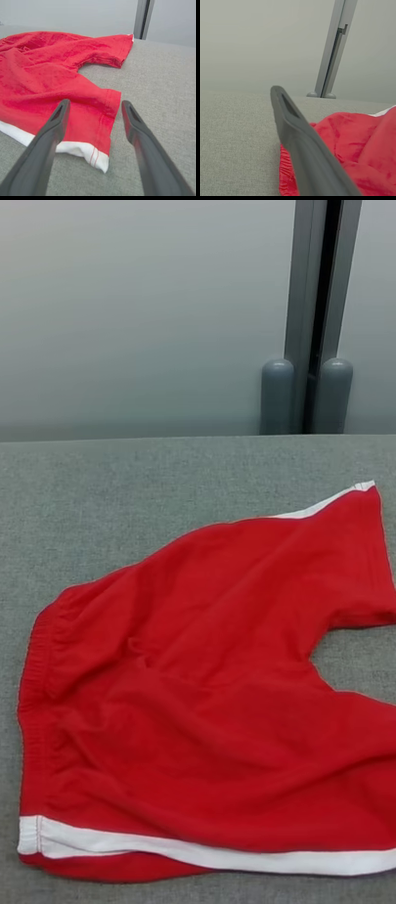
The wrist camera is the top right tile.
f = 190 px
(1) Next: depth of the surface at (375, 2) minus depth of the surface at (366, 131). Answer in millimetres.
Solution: 319 mm
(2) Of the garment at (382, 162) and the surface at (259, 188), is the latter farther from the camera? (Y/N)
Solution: N
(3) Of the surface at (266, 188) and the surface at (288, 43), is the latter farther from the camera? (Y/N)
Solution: Y
